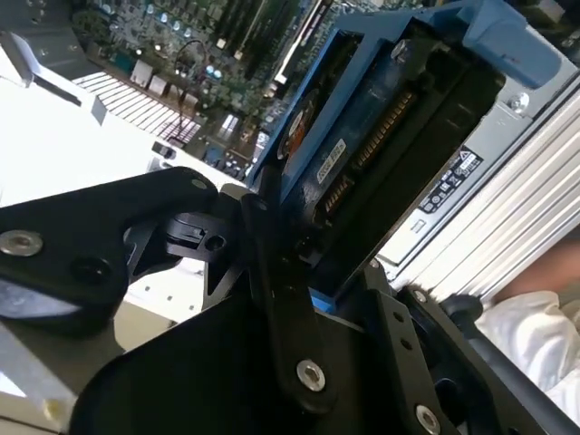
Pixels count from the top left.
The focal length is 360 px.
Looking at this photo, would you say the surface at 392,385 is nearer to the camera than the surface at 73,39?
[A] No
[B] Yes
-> B
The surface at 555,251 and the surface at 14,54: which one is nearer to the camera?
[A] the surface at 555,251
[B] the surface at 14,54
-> B
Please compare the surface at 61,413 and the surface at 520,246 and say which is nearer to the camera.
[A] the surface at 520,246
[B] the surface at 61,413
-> B
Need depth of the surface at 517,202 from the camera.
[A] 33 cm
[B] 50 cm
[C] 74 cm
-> B
